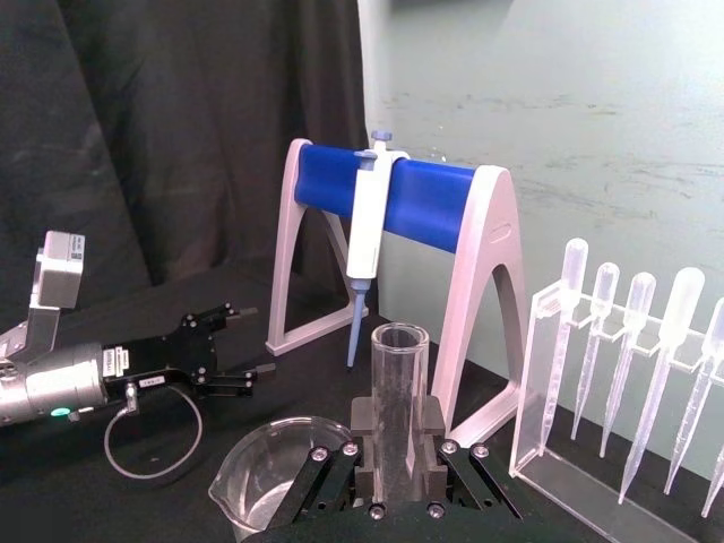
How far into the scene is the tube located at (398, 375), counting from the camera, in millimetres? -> 137 millimeters or so.
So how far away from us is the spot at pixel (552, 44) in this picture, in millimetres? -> Around 646 millimeters.
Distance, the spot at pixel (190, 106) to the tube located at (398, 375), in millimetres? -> roughly 773 millimeters
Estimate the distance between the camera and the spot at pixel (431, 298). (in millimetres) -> Approximately 1038 millimeters.
